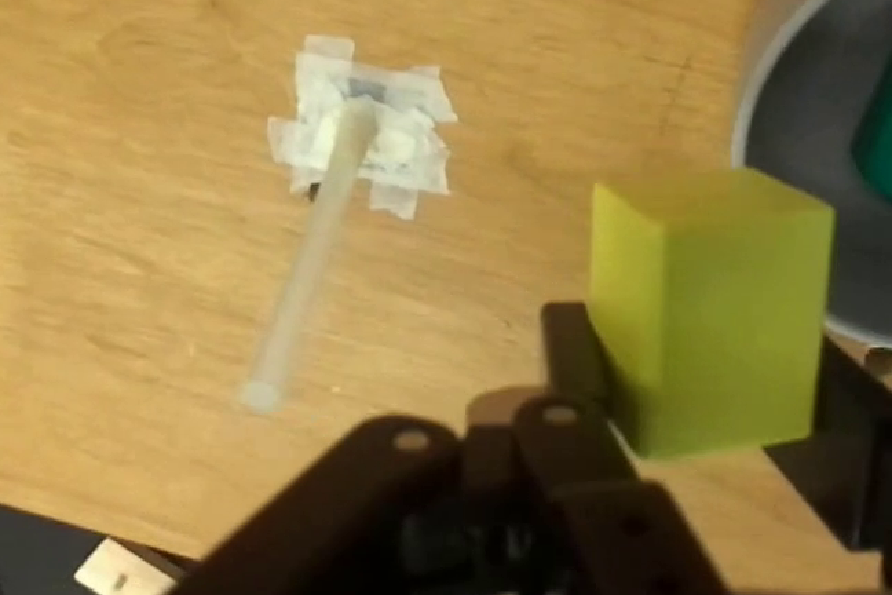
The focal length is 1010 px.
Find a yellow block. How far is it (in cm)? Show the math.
Pixel: (735, 318)
Endpoints: (710, 171), (710, 452)
Apparent size = 452 - 171 = 281 px
Real size ~ 3.9 cm
Distance from the camera = focal length * real size / apparent size = 1010 * 3.9 / 281 = 14.0 cm
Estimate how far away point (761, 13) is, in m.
0.22
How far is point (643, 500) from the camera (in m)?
0.10
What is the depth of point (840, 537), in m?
0.14
